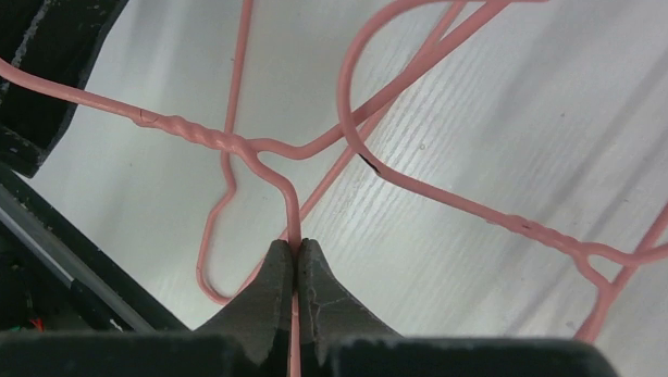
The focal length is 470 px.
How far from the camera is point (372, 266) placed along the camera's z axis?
24.7cm

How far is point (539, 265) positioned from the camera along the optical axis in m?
0.21

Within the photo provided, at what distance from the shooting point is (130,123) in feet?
0.99

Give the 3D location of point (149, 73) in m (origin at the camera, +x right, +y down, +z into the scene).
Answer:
(-0.116, -0.073, 0.289)

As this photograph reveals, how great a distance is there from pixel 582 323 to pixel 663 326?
0.03 meters

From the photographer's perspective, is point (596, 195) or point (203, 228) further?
point (203, 228)

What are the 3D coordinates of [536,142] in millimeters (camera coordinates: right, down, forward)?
(86, -19, 206)

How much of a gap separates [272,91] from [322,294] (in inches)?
7.03

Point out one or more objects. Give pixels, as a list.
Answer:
- thin pink wire hanger (190,132)

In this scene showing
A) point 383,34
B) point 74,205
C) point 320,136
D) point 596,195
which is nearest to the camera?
point 596,195

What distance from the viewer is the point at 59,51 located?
0.15m

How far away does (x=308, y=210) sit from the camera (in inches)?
10.11

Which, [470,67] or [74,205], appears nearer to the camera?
[470,67]

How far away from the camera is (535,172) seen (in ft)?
0.68

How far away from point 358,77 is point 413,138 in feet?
0.13

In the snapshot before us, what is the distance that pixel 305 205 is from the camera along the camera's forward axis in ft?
0.84

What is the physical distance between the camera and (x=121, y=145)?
0.31 m

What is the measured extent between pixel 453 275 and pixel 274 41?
0.15m
